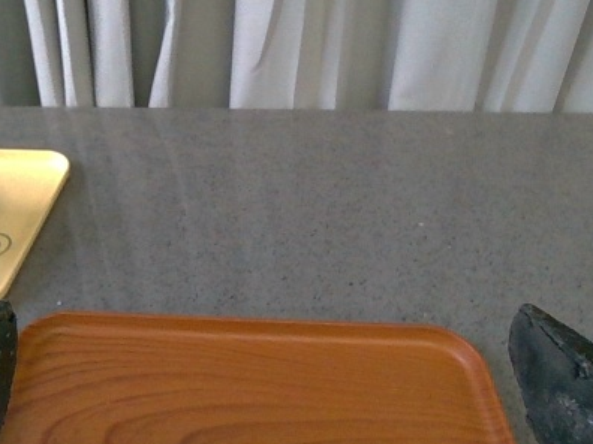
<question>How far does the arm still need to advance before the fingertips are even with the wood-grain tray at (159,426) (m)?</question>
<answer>0.155</answer>
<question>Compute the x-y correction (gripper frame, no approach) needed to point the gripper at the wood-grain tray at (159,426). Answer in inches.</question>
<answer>left: 1.6 / down: 8.9</answer>
